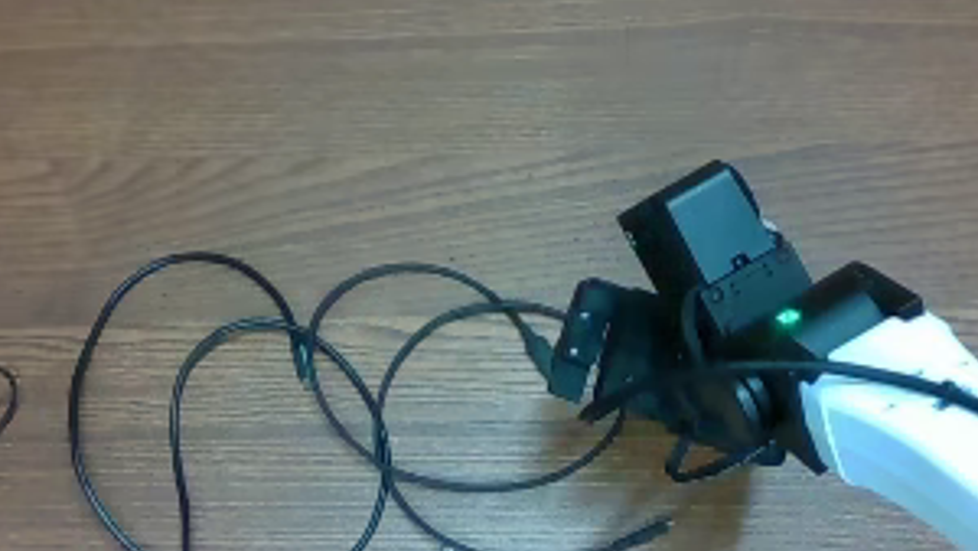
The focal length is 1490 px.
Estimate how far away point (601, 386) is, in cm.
78.8
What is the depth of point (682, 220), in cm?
67.5
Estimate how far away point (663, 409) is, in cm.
79.3
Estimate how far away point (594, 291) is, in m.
0.813
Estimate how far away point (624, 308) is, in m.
0.795
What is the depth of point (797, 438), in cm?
63.2
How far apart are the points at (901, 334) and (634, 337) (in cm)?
21.5
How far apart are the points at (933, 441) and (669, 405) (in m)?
0.243
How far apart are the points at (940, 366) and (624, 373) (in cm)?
24.0
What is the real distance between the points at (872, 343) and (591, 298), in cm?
23.6
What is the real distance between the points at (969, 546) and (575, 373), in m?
0.298
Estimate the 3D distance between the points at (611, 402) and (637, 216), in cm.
12.5
